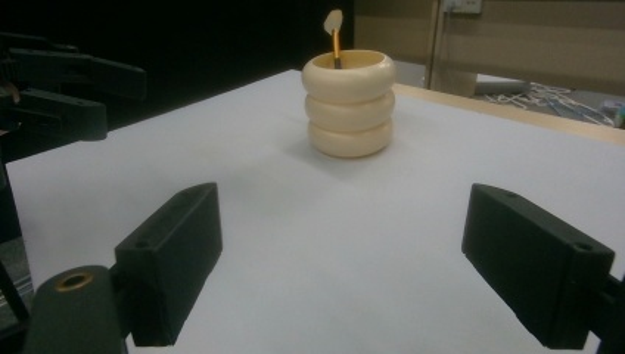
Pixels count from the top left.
Input: What does the cream holder near (350, 99) measure across?
Output: 9.4 centimetres
Input: depth of the brush near (332, 24)
Output: 35.3 centimetres
Input: How far off is the cream holder near (350, 99) from whoever took this picture?
Output: 32.0 centimetres
